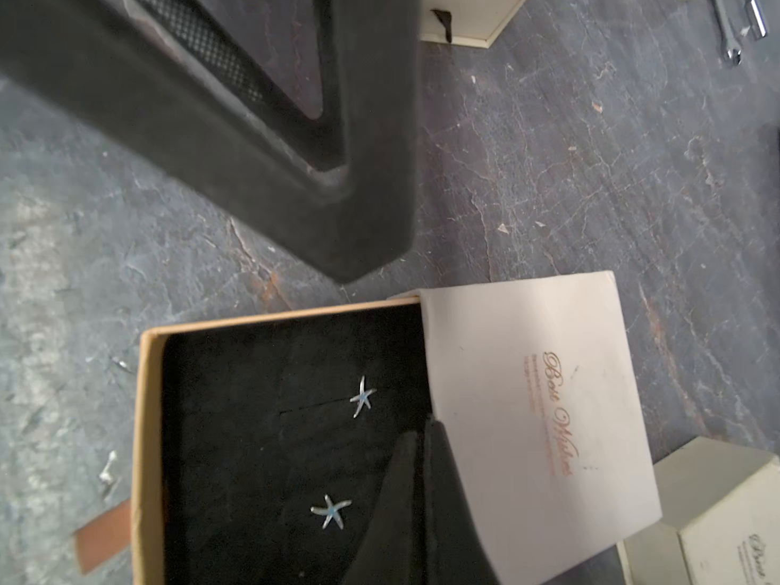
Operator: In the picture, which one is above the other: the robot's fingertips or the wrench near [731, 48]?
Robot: the wrench near [731, 48]
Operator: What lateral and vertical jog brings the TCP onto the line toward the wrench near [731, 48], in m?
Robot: 0.262 meters right, 0.100 meters up
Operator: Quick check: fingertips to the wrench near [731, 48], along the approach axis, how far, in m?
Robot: 0.280 meters
